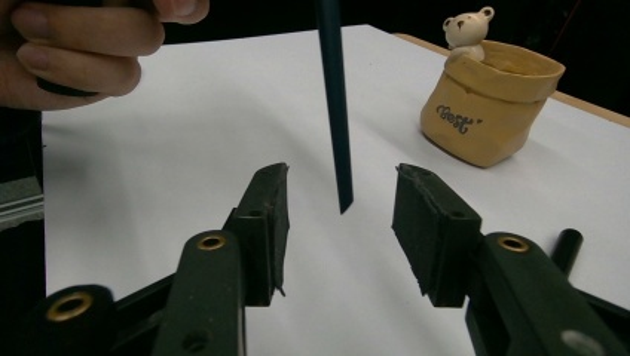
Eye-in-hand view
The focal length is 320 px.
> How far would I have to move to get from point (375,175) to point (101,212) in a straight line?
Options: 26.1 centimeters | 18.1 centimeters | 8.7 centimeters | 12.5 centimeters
18.1 centimeters
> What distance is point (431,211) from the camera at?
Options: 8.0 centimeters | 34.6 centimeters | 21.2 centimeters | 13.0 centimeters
8.0 centimeters
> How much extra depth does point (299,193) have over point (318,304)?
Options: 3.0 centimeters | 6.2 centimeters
6.2 centimeters
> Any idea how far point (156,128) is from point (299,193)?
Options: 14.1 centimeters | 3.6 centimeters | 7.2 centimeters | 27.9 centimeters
14.1 centimeters
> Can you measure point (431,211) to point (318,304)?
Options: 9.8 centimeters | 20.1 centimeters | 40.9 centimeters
9.8 centimeters
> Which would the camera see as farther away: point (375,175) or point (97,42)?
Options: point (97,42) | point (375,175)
point (375,175)
